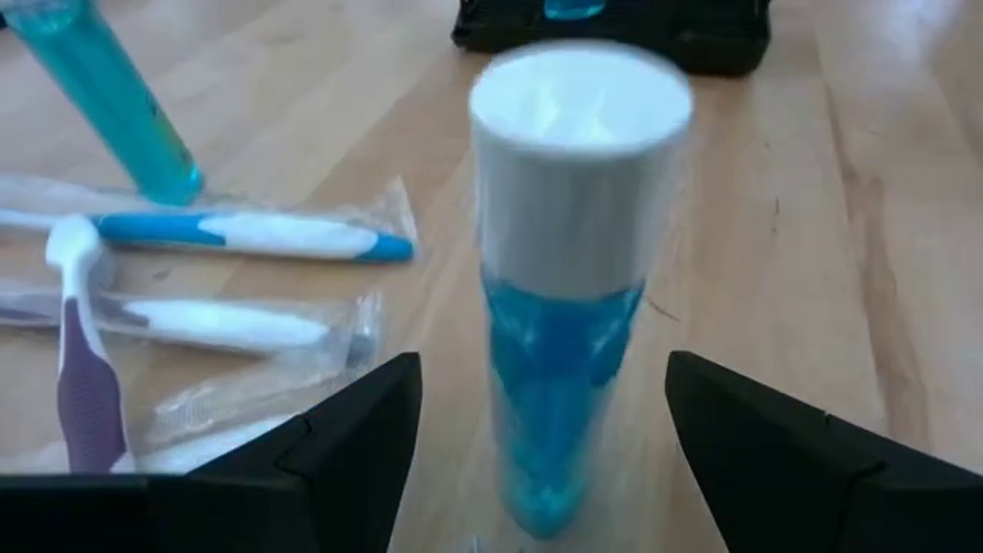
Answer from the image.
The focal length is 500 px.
If this photo were flipped left to right, which half would the blue bottle located at [63, 29] appear in, right or left?
A. right
B. left
A
Which side of the blue bottle located at [63, 29] do I nudge, left or right, so it ends up farther from the middle of the image?
A. left
B. right
B
